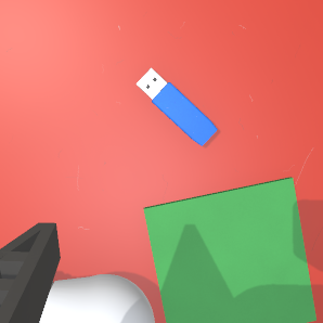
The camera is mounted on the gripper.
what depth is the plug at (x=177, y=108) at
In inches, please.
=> approx. 8.3 in
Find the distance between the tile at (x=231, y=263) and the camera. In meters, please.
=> approx. 0.231 m
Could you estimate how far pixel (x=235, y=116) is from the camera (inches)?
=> approx. 8.7 in
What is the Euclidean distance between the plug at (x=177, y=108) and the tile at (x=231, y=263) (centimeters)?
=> approx. 9.3 cm
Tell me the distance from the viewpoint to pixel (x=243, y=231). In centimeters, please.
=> approx. 22.9 cm
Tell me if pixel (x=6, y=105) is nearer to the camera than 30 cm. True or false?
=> true
